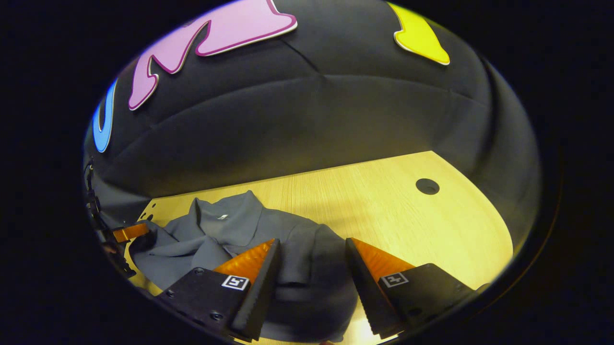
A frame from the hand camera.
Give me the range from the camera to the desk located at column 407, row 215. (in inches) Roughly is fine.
Around 8 in.
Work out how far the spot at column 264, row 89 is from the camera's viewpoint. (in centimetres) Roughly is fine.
Around 18 cm.
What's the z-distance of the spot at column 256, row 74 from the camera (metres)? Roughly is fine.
I'd say 0.16 m.
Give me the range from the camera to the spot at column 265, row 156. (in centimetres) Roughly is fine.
Depth: 30 cm.
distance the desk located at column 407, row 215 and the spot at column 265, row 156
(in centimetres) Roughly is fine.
Estimated: 29 cm.
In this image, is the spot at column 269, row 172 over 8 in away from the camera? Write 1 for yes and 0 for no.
1
